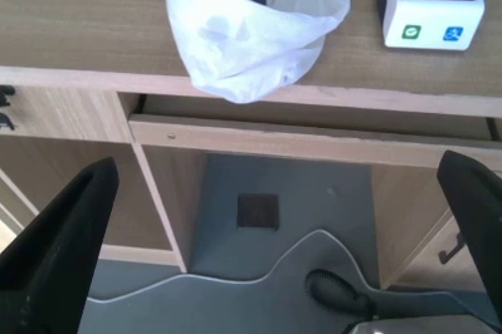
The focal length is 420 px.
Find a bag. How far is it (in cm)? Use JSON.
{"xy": [251, 21], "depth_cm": 37.4}
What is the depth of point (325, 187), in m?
1.20
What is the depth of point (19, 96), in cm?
53.7
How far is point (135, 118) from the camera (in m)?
0.56
